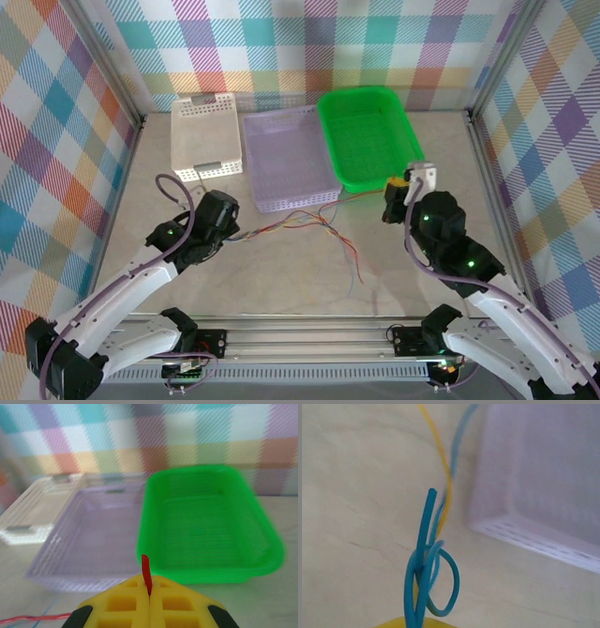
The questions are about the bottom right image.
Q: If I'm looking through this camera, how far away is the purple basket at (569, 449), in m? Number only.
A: 0.374
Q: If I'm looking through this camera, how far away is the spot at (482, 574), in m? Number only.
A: 0.291
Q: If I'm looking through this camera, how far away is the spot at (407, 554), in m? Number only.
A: 0.263
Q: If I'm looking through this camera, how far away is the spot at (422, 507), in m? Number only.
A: 0.278
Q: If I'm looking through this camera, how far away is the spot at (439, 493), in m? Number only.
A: 0.289
